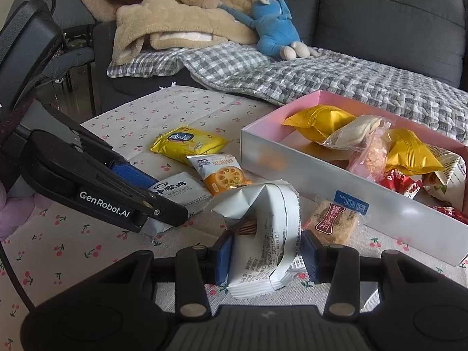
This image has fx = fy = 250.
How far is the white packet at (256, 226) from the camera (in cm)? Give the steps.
Actual size ≈ 5.7 cm
Edge pixels: (248, 185), (271, 292)
Size in the image = √((271 − 248)² + (292 − 185)²) = 109 px
Depth = focal length × actual size / size in the image = 250 × 5.7 / 109 = 13.1 cm
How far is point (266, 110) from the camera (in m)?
0.43
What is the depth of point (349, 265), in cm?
8.0
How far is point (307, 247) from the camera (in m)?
0.11
